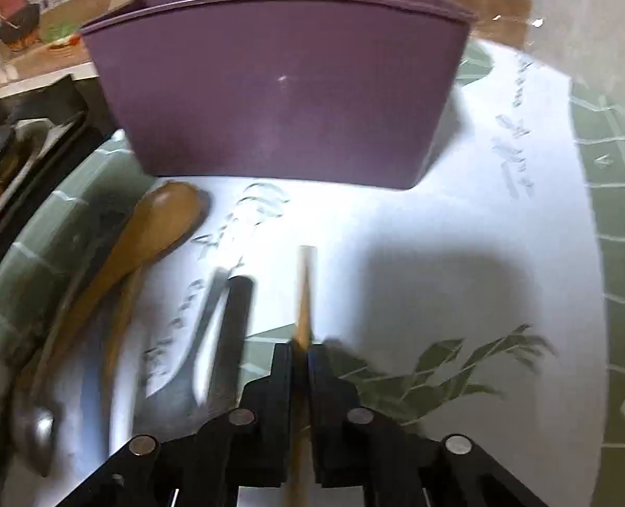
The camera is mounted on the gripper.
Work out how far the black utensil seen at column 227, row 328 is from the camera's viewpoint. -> 13 centimeters.
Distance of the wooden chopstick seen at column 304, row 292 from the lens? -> 14 centimeters.
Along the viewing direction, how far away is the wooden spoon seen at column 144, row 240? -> 15 centimeters.
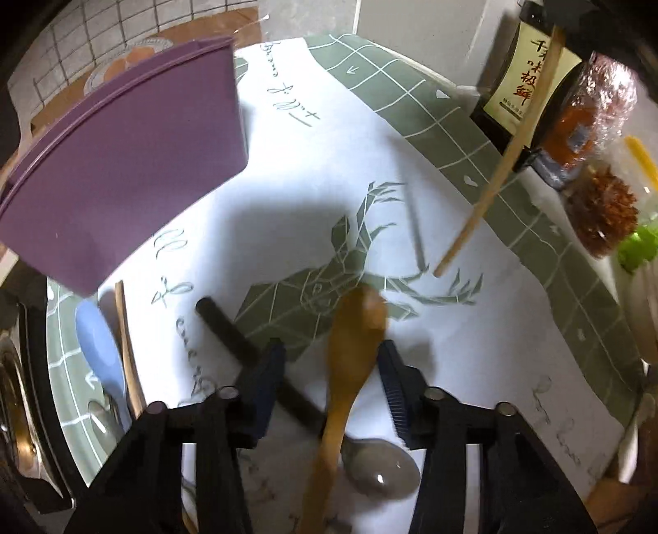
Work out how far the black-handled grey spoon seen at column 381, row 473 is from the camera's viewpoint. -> 10 centimeters.
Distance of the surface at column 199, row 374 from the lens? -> 12 centimeters.
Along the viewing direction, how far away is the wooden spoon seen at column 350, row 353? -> 12 centimeters.
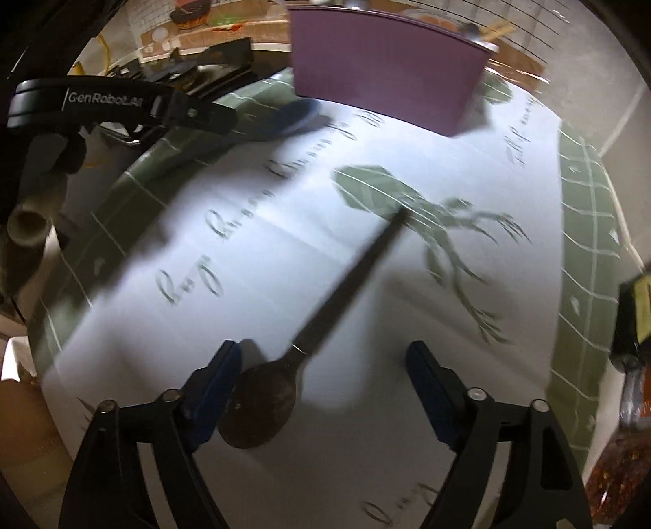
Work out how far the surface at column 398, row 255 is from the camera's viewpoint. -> 14 centimeters.
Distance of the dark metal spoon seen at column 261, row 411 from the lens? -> 11 centimeters.
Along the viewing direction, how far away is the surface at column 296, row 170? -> 17 centimeters.
